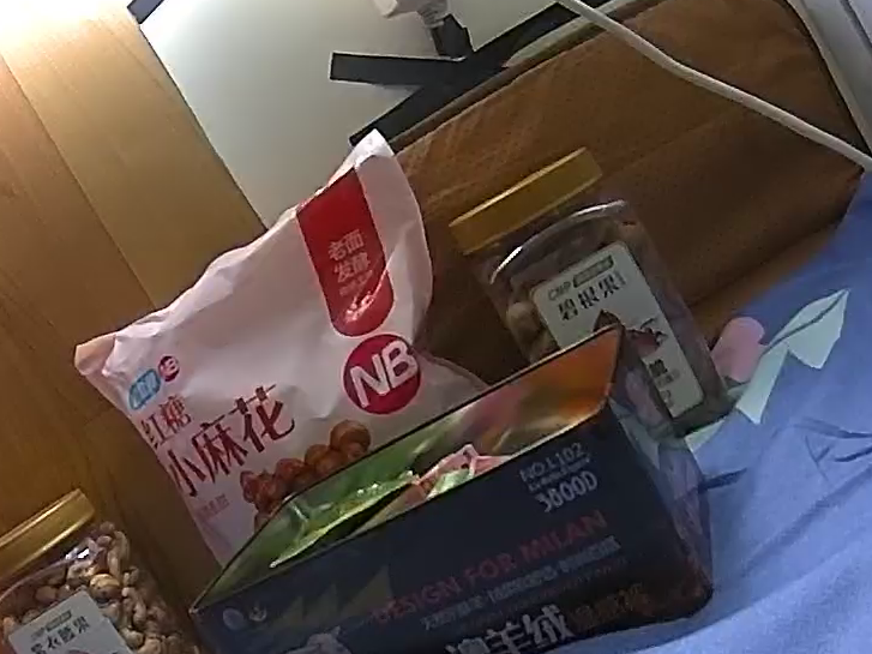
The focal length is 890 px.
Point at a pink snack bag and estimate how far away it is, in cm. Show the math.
Position in the image: (282, 367)
Endpoints: (158, 456), (430, 258)
Size in pixels = √((430 - 158)² + (456 - 258)²) = 336 px
Actual size ≈ 19.6 cm
Distance from the camera = focal length · actual size / size in pixels = 890 · 19.6 / 336 = 51.9 cm
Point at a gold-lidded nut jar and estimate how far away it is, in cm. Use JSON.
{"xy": [569, 265], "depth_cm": 44.0}
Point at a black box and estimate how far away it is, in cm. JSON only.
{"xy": [362, 606], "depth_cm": 34.3}
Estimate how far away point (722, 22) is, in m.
0.50
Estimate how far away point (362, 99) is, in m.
0.53
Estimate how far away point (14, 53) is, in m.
0.52
